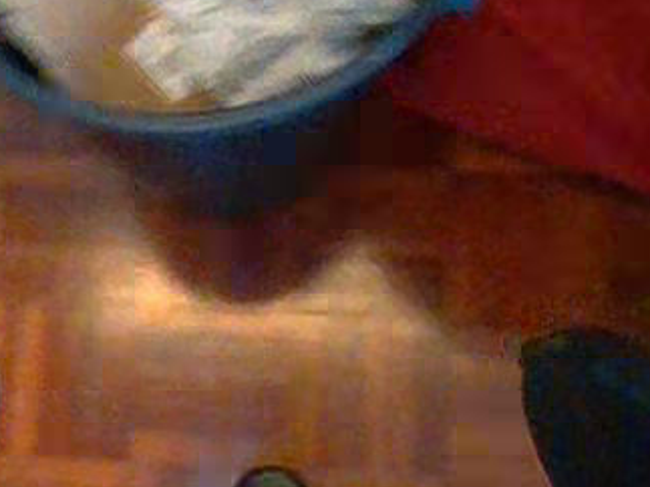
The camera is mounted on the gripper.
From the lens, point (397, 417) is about 641 mm away.
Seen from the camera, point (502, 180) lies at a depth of 676 mm.
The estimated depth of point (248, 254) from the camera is 657 mm.
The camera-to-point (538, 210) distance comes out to 673 mm.
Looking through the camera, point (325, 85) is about 372 mm away.
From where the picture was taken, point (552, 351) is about 94 mm away.
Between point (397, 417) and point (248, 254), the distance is 177 mm.
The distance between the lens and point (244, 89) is 543 mm.
